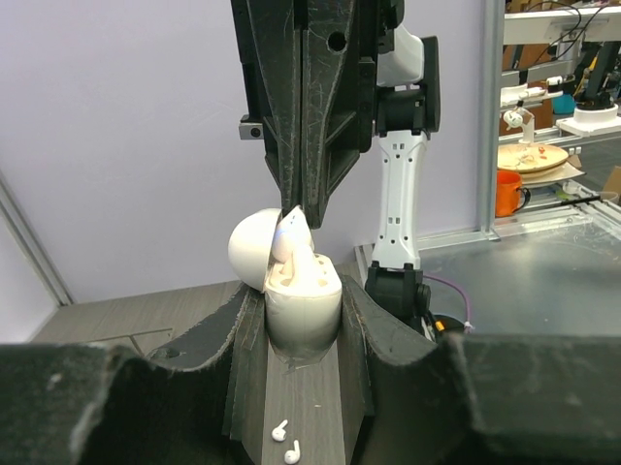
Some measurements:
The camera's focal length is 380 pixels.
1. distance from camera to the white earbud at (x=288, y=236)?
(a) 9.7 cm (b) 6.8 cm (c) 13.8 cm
c
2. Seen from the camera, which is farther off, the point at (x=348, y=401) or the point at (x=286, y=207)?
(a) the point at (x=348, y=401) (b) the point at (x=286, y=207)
b
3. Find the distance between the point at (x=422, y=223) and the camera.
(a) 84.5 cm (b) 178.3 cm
a
